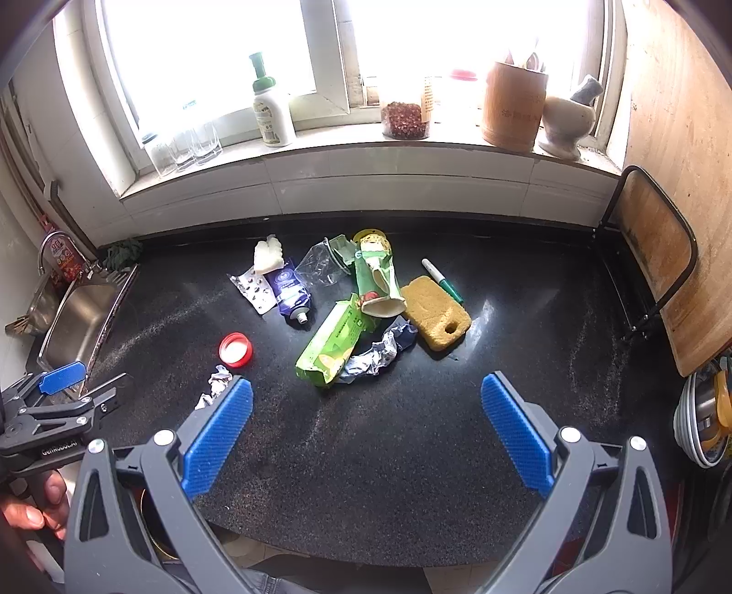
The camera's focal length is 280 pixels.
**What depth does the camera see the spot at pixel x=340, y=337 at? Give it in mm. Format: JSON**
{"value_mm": 335}

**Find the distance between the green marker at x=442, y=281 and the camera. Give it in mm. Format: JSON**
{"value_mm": 411}

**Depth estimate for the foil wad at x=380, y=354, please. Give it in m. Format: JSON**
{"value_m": 0.340}

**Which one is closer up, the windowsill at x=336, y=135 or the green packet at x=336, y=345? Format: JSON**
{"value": "green packet"}

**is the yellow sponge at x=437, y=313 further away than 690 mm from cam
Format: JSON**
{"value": false}

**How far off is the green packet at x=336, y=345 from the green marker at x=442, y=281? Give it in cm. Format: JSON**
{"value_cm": 18.7}

